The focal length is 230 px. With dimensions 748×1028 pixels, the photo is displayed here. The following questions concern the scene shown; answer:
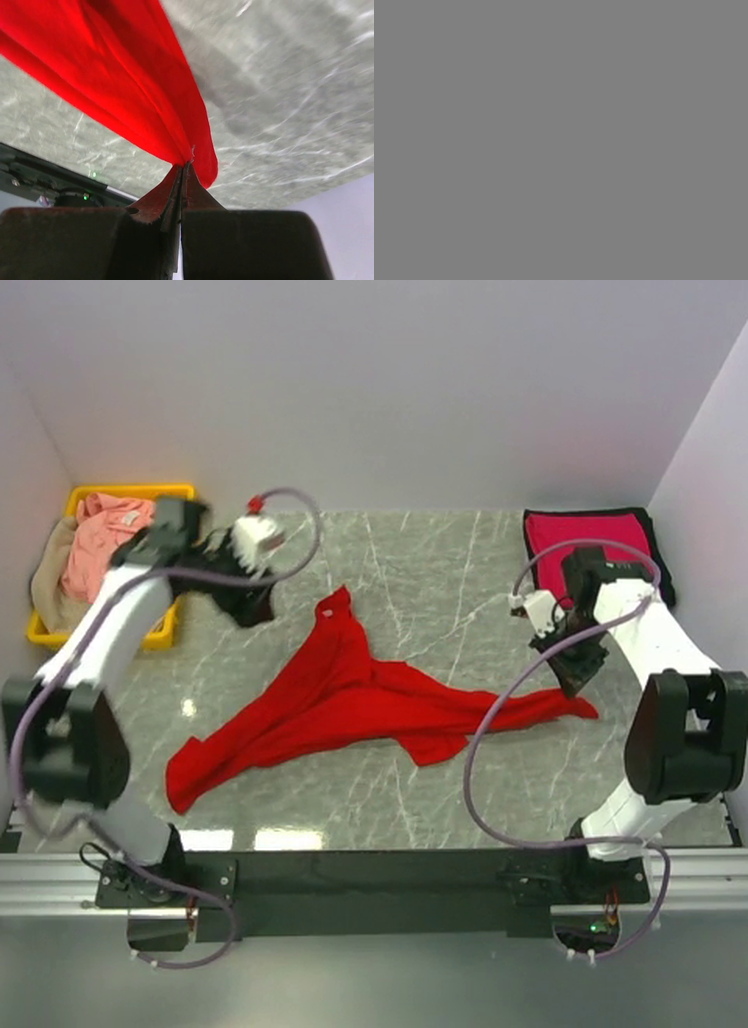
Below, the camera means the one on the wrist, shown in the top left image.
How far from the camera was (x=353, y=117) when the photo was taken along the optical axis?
0.710ft

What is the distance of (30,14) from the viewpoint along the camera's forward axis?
0.514 ft

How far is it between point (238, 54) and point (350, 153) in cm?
18.2

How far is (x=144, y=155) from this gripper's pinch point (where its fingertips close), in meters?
0.135

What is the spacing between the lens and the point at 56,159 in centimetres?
29.1

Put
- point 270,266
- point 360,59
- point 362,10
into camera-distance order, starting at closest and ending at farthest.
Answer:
point 270,266 < point 362,10 < point 360,59

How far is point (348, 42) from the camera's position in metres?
0.166

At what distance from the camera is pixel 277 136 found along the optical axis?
24.1 centimetres

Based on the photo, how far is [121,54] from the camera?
0.558ft

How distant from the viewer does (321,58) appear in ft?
0.579

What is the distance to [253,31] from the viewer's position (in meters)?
0.164

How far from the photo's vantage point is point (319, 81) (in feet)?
0.626

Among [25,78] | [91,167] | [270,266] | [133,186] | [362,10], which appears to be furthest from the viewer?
[133,186]

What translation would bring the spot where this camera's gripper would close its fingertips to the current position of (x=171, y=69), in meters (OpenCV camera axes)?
(-0.010, -0.073, 0.031)

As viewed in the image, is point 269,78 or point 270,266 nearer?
point 270,266

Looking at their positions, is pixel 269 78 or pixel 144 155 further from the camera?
pixel 144 155

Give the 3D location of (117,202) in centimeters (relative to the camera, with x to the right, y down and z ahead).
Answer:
(-11.4, 9.9, 35.4)

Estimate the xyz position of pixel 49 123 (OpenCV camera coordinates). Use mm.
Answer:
(-151, -17, 243)

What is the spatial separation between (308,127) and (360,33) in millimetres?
94

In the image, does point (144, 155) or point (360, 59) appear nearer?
point (360, 59)

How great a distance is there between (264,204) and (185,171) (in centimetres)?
26.7

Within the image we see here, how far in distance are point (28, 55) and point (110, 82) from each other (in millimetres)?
66

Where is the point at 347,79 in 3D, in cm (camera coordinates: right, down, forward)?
(12.9, -4.9, 18.8)

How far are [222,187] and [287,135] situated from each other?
12.2 centimetres

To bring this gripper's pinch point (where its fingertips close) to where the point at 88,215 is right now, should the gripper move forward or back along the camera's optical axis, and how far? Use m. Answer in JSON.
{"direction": "back", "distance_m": 0.116}

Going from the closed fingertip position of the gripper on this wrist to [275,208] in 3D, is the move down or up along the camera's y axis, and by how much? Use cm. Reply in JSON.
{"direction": "down", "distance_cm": 9.0}

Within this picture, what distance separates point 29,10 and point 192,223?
0.634ft
